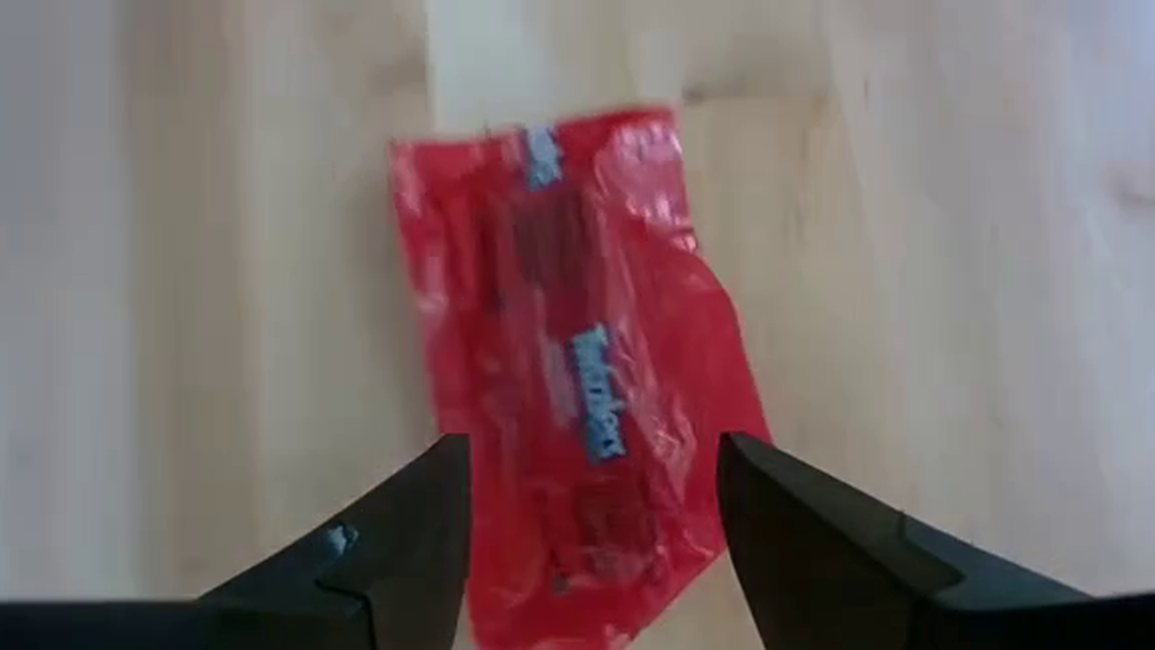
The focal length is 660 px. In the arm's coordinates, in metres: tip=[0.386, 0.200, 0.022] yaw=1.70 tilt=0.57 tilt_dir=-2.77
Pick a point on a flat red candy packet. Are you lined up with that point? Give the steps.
Flat red candy packet: pixel (574, 382)
Going straight down, the gripper lands at: (619, 471)
Gap right in the picture ≈ -0.009 m
Gap up in the picture ≈ 0.017 m
Picture right, in the arm's axes = (cos(yaw), sin(yaw)) = (cos(1.70), sin(1.70)) = (-0.129, 0.992)
Picture up, in the arm's axes = (-sin(yaw), cos(yaw)) = (-0.992, -0.129)
Move = gap right * picture right + gap up * picture up = -0.009 * (-0.129, 0.992) + 0.017 * (-0.992, -0.129) = (-0.016, -0.011) m
Goal = tip + move = (0.386, 0.200) + (-0.016, -0.011) = (0.370, 0.189) m
Distance to move = sqrt((-0.016)^2 + (-0.011)^2) = 0.019 m
Lined up (within 0.02 m)? 0.019 < 0.02, so yes
